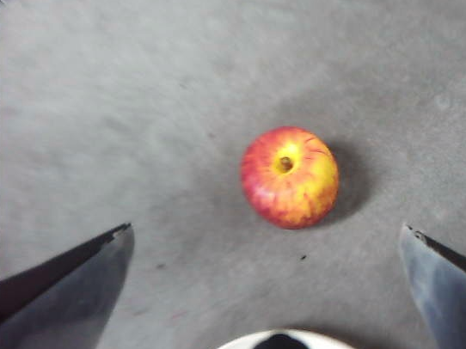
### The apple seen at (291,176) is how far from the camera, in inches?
10.1 inches.

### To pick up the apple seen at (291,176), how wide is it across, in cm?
6.6 centimetres.

